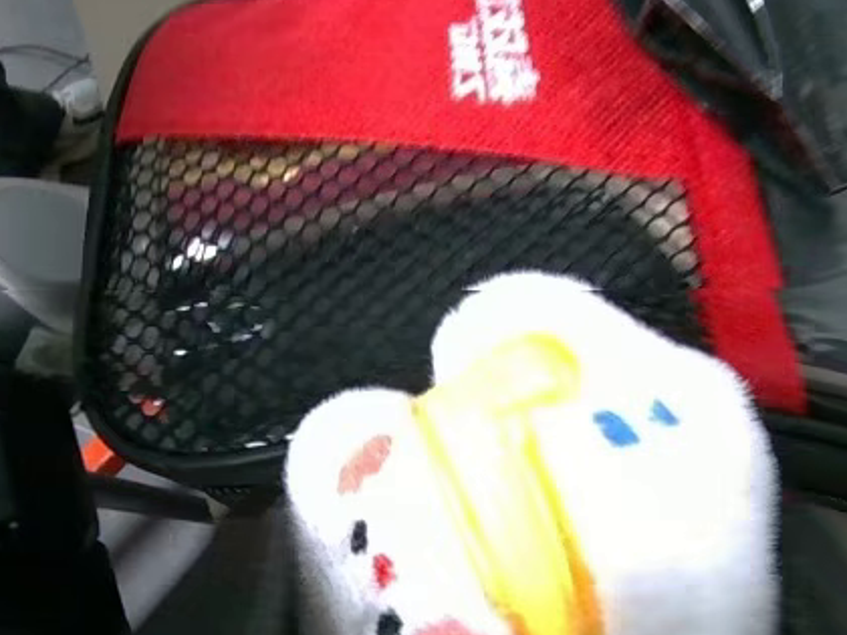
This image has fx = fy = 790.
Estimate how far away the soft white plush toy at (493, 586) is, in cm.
7.5
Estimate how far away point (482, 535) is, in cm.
7.1
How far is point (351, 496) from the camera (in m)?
0.080
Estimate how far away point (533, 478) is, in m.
0.072
